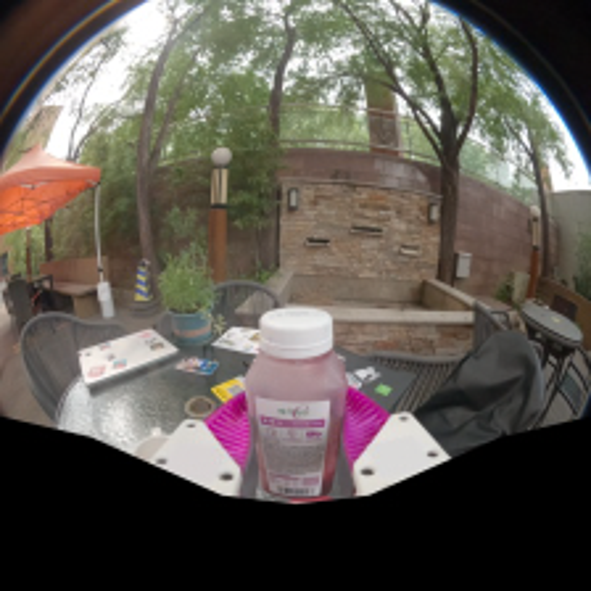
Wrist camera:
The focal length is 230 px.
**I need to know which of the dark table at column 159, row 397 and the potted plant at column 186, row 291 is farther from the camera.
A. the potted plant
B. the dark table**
A.

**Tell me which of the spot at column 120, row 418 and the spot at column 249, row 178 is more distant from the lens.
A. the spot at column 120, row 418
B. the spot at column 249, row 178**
B.

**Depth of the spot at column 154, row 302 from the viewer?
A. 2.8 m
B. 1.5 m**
A.

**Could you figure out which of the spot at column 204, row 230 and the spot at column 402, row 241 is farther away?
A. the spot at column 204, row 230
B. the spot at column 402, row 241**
B.

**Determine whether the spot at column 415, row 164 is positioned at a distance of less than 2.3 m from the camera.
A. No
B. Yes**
A.

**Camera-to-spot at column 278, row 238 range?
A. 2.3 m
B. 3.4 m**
B.

